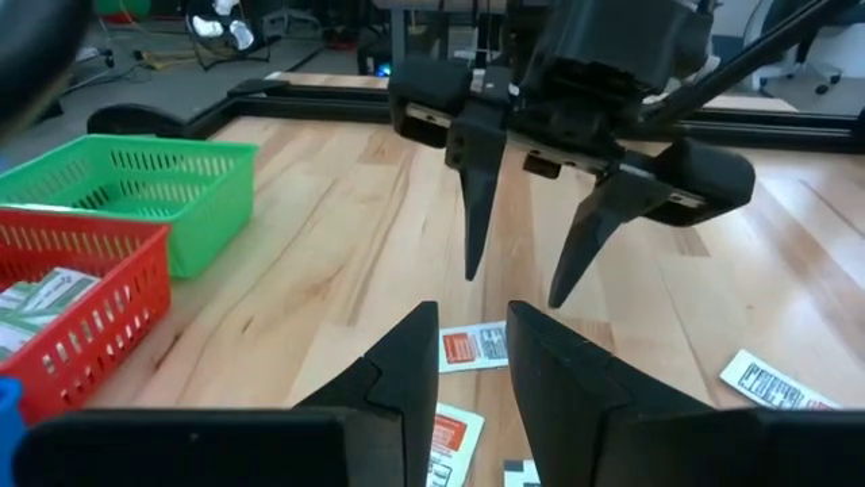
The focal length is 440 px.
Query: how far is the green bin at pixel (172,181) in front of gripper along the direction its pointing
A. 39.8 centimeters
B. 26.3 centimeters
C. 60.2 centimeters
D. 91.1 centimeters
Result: B
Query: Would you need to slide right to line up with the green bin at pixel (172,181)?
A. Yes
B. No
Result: B
